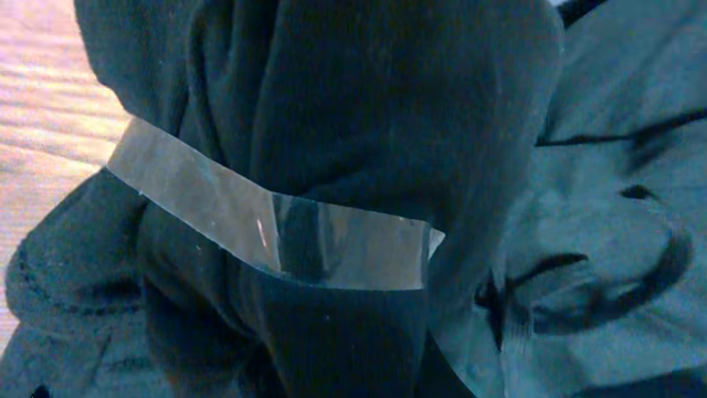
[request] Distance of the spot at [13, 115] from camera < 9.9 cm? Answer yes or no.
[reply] No
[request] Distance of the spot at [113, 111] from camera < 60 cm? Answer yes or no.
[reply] Yes
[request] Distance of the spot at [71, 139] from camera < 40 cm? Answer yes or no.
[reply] Yes
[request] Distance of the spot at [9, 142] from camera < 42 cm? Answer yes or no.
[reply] Yes
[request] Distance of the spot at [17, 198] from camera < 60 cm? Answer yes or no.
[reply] Yes
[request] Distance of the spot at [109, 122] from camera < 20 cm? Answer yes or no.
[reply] No
